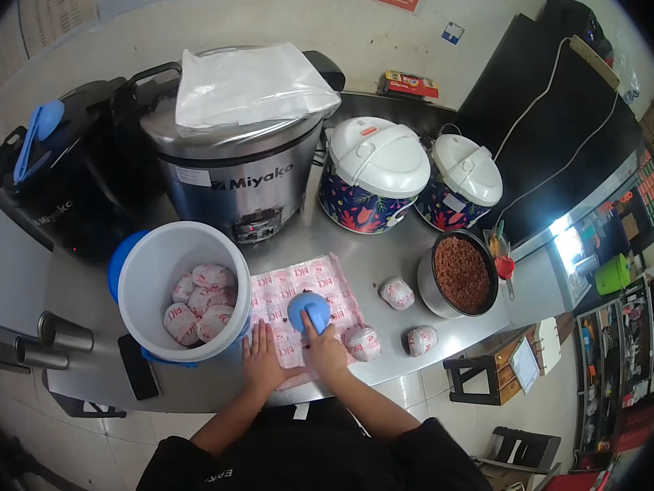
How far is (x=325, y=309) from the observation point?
551mm

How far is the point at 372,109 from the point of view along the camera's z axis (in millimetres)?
805

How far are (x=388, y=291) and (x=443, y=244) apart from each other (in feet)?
0.69

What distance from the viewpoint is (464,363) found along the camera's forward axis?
48.49 inches

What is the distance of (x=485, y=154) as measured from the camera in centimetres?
59.7

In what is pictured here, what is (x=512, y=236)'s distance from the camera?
67.5cm

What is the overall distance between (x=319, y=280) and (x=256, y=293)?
0.506 feet

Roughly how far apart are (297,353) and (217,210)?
1.168 ft

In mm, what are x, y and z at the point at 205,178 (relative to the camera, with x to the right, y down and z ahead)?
(-188, -105, 349)

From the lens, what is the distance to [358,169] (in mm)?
492

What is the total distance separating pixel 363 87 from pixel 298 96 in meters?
0.46

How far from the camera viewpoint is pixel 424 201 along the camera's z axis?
0.70 metres

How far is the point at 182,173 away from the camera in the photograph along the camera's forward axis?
1.112 feet

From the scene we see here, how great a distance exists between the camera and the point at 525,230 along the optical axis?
0.67 m

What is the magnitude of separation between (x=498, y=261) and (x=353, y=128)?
1.875 feet

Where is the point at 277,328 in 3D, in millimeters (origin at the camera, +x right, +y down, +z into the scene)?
(-110, 188, 539)

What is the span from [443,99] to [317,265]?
75.6cm

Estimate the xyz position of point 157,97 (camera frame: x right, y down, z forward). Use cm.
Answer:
(-28.6, -25.3, 29.8)
